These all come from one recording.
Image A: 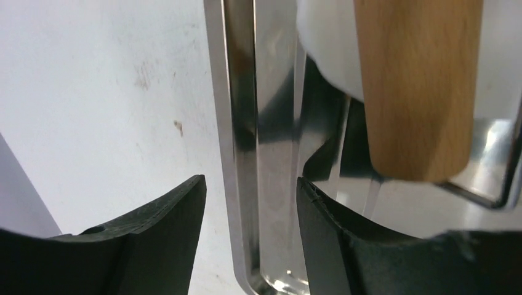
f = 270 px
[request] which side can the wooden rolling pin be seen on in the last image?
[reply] right
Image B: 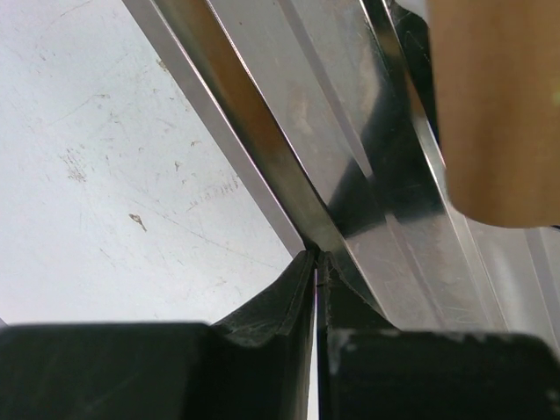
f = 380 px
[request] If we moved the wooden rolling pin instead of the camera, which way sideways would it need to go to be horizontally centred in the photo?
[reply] left
